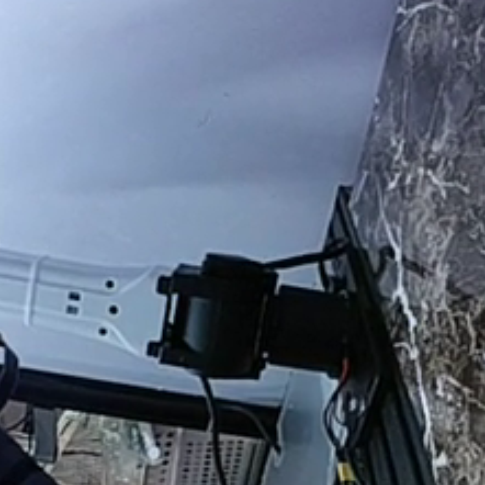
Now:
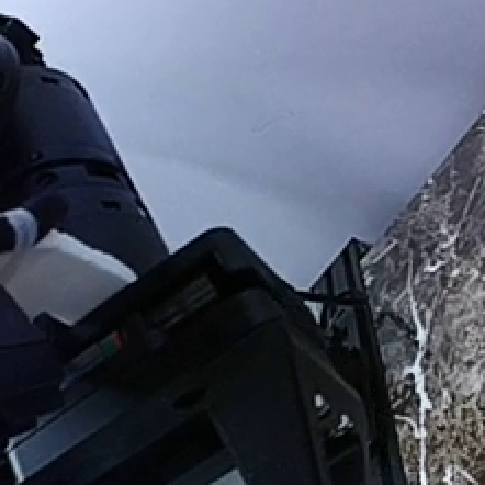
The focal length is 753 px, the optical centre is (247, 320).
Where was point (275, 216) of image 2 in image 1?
[254, 195]
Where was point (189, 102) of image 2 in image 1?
[126, 124]
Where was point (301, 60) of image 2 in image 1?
[208, 41]
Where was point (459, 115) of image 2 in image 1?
[376, 34]
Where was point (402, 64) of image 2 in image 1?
[304, 2]
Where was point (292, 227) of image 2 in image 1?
[275, 199]
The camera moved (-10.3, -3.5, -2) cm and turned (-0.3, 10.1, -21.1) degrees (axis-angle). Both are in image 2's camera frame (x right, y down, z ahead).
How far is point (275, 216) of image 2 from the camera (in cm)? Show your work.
In image 1: (254, 195)
Lens distortion: small
Without the rotation = (254, 195) rotated by (0.3, -10.1, 21.1) degrees = (169, 177)
Parallax in x = 169 - 275 = -106 px
Pixels from centre = 169 - 247 = -78 px
Depth = (focal length * move right - pixels from centre * move ahead) / parallax = (753 * (-10.3) - (-78) * (-2)) / (-106) = (-7755.9 - 156) / (-106) = -7911.9 / (-106) = 74.6 cm
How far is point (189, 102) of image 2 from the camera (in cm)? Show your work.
In image 1: (126, 124)
Lens distortion: too large to triangulate
Depth by eye: about 69.6 cm
